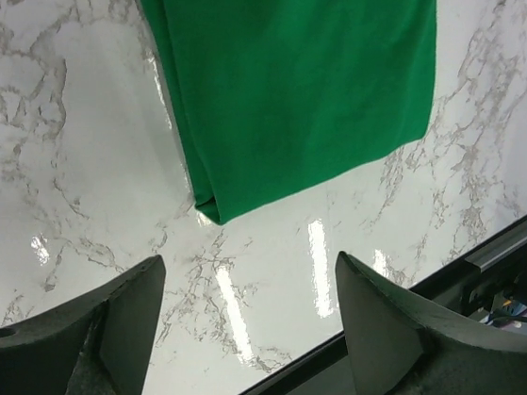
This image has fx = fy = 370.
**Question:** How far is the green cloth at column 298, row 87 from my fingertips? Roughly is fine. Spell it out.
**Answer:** nine centimetres

